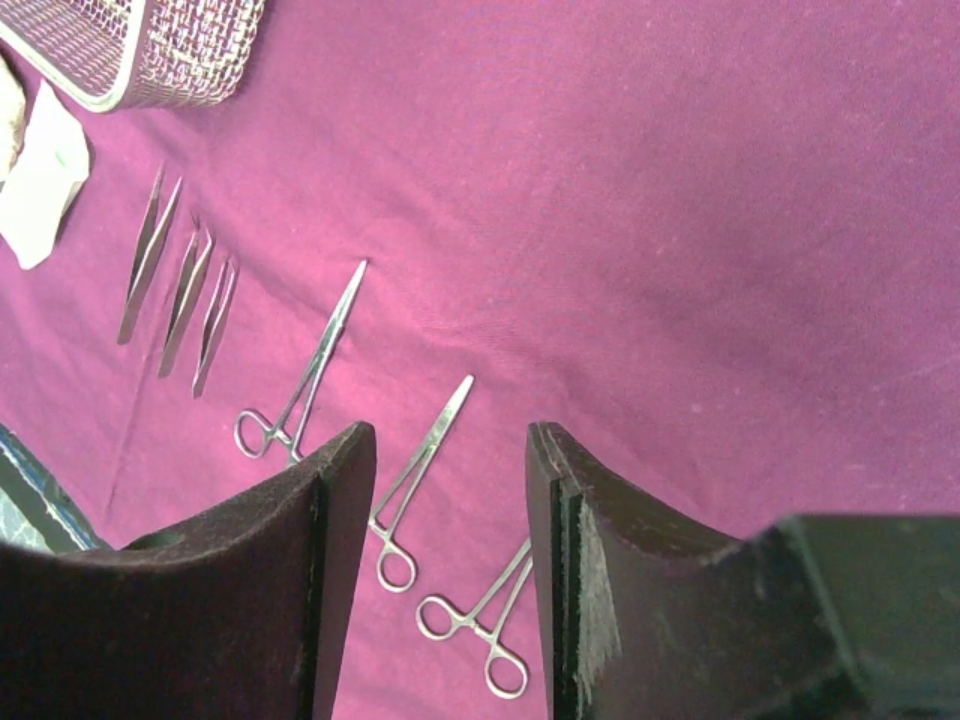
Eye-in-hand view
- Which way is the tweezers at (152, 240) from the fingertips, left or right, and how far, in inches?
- left 7.5 in
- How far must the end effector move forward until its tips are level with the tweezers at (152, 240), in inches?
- 8.2 in
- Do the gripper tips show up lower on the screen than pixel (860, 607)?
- no
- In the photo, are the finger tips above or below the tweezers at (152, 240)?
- below
